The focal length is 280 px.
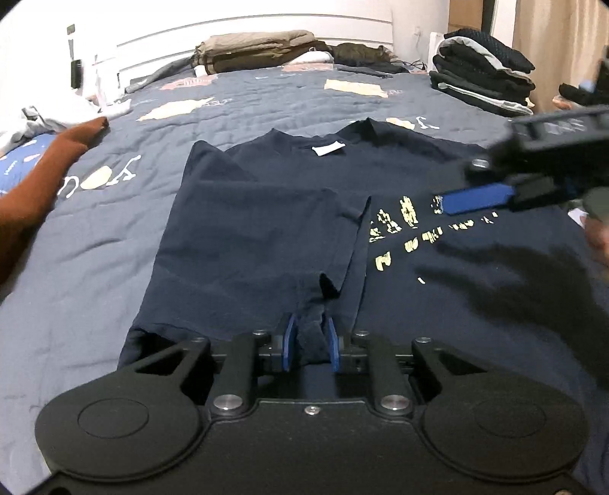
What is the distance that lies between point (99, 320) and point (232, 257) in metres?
0.12

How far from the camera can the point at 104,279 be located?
0.668 feet

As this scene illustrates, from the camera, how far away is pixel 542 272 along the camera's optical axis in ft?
0.67

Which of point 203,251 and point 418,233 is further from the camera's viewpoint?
point 418,233

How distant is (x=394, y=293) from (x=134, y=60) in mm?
1757

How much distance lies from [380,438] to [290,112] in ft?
1.87

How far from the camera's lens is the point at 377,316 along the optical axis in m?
0.18

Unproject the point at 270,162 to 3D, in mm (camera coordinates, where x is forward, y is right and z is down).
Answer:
(329, -51, -106)

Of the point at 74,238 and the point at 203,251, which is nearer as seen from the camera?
the point at 203,251

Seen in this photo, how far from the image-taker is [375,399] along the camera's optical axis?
0.06 metres

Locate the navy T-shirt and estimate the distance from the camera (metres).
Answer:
(266, 236), 0.212 metres

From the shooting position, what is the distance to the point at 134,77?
114.4 centimetres

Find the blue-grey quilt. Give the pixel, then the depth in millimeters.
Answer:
(114, 243), 238 millimeters

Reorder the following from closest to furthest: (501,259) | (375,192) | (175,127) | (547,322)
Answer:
(547,322), (501,259), (375,192), (175,127)

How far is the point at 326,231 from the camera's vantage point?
224 millimetres

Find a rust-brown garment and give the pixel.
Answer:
(42, 171)

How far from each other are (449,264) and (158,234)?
26.5cm

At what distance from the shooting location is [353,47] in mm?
1203

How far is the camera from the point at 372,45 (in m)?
1.46

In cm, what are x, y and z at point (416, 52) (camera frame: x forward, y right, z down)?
(163.9, 77.6, -147.7)

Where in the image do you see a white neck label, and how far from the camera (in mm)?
(329, 149), 368 mm
